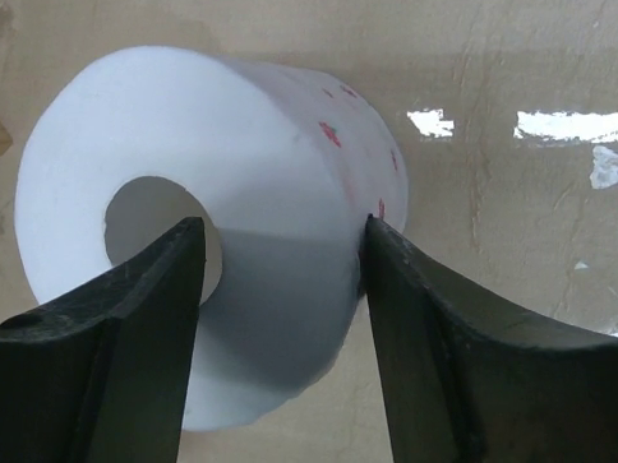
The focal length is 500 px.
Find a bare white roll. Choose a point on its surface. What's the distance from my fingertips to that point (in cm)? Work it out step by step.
Where the fingertips would meet: at (283, 225), depth ≈ 14.9 cm
Bare white roll: at (285, 157), depth ≈ 12.3 cm
Forward = object depth − fingertip depth = 12.3 − 14.9 = -2.6 cm
Right of the fingertips ≈ 0.1 cm
Down from the fingertips ≈ -2.0 cm
Distance = √(forward² + right² + down²) = √((-2.6)² + 0.1² + (-2.0)²) = 3.3 cm
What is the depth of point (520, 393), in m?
0.05
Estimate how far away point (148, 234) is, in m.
0.15
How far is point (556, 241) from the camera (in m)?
0.21
